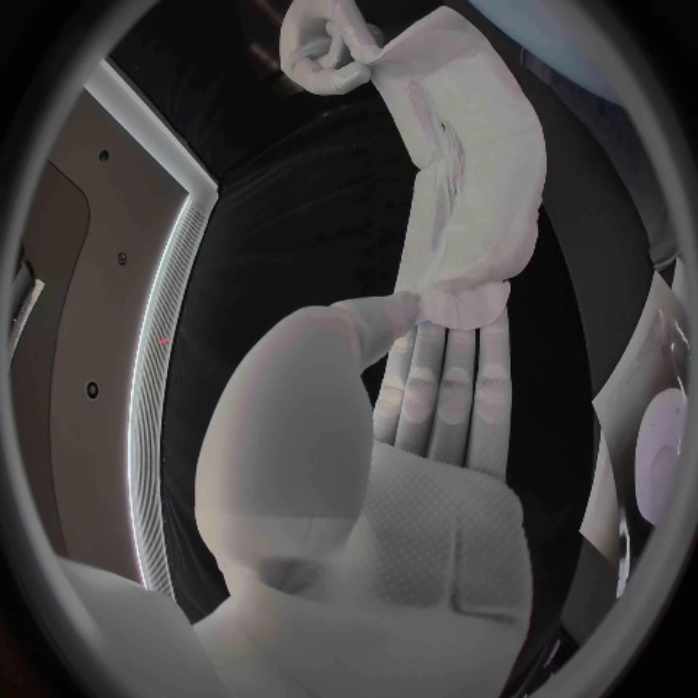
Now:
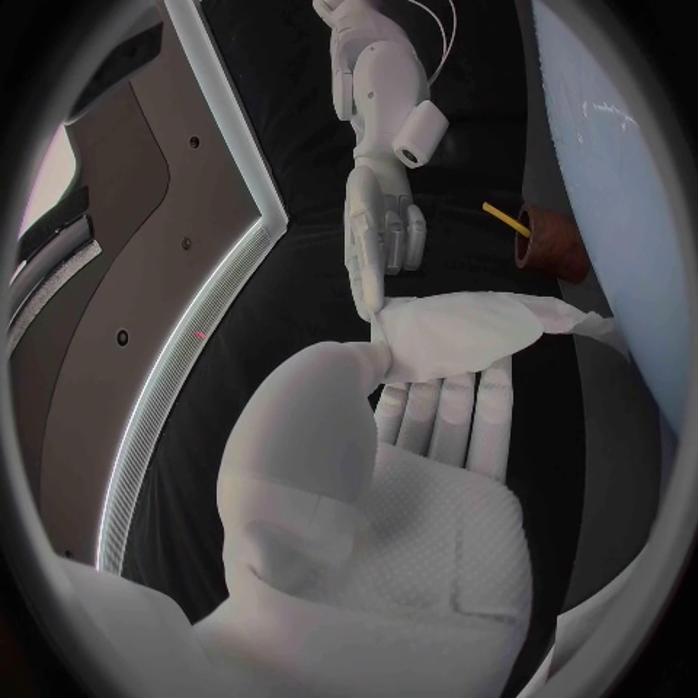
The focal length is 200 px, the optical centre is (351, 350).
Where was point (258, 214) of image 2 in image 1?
[185, 193]
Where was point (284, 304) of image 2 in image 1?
[235, 263]
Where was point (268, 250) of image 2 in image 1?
[205, 224]
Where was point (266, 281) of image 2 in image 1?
[212, 253]
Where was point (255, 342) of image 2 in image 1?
[217, 314]
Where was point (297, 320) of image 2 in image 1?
[252, 269]
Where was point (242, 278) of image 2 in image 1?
[187, 264]
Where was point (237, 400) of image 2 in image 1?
[218, 377]
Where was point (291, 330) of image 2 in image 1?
[249, 282]
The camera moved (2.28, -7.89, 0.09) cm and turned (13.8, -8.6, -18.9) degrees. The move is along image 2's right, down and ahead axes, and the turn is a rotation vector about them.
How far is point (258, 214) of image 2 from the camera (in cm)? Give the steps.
In image 1: (185, 193)
Lens distortion: too large to triangulate
Estimated depth ≈ 124.3 cm
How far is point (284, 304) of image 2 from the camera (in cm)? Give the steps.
In image 1: (235, 263)
Lens distortion: too large to triangulate
Estimated depth ≈ 100.0 cm
